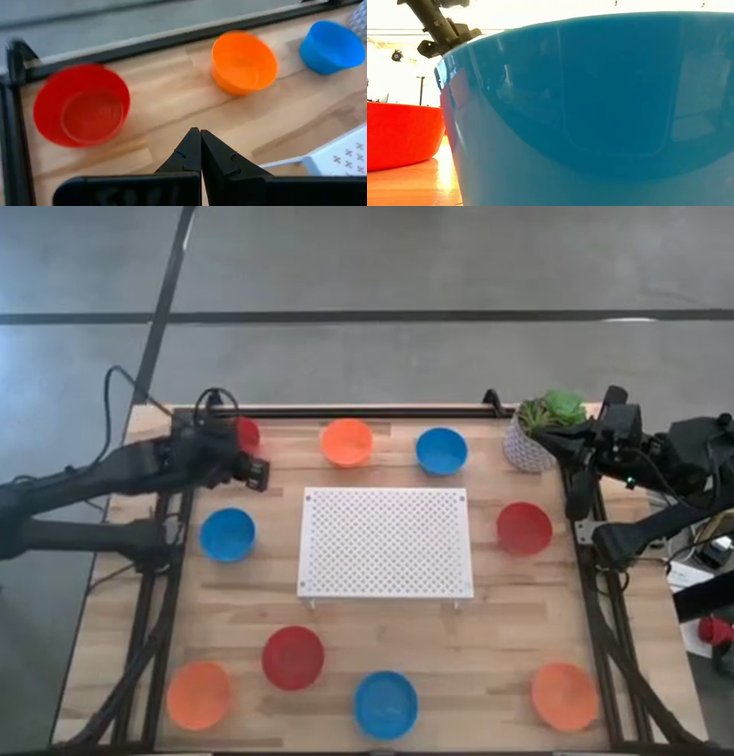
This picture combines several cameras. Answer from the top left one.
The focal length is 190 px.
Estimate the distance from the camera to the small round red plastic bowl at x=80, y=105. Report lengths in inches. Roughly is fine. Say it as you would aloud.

eleven inches

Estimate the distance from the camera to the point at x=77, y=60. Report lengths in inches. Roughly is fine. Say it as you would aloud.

twelve inches

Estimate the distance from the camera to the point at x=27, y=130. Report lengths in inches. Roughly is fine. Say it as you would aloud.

ten inches

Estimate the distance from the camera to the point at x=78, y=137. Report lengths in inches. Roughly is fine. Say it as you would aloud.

ten inches

